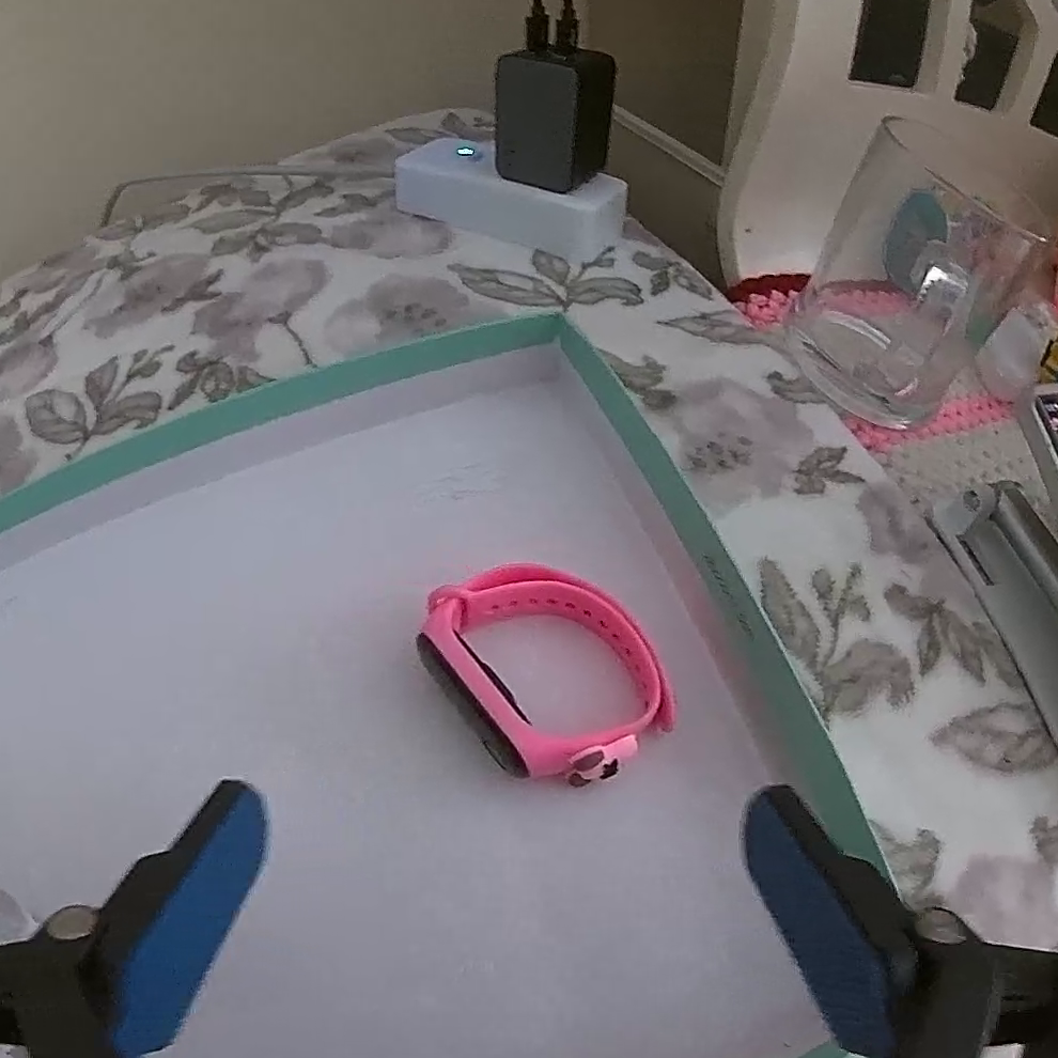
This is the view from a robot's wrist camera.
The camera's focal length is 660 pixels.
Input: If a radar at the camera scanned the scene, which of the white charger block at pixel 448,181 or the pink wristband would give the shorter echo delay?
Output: the pink wristband
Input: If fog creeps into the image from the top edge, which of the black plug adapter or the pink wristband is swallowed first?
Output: the black plug adapter
